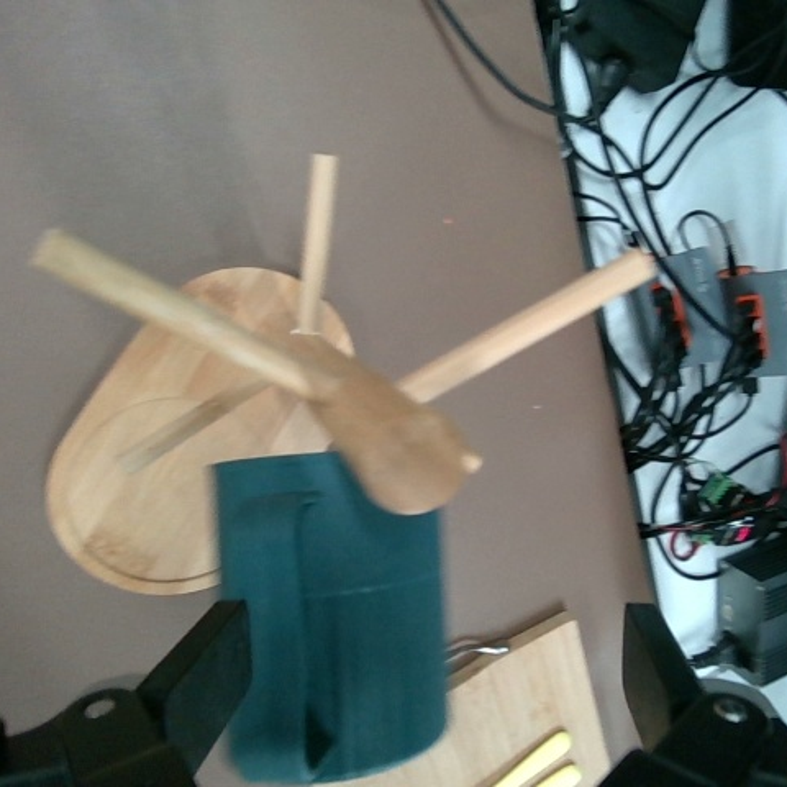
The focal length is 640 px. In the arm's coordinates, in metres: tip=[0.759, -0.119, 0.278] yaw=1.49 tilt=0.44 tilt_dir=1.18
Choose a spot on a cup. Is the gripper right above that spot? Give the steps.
Cup: at (332, 615)
Spot straight below the gripper: (419, 617)
Offset right in the picture ≈ -0.024 m
Offset up in the picture ≈ 0.006 m
Picture right, in the arm's axes = (cos(yaw), sin(yaw)) = (cos(1.49), sin(1.49)) = (0.081, 0.997)
Picture up, in the arm's axes = (-sin(yaw), cos(yaw)) = (-0.997, 0.081)
Move = offset right × picture right + offset up × picture up = -0.024 × (0.081, 0.997) + 0.006 × (-0.997, 0.081) = (-0.008, -0.023) m
Target = tip + move = (0.759, -0.119) + (-0.008, -0.023) = (0.751, -0.142) m
Distance to move = √((-0.008)² + (-0.023)²) = 0.024 m
Lined up (within 0.02 m)? 0.024 ≥ 0.02, so no
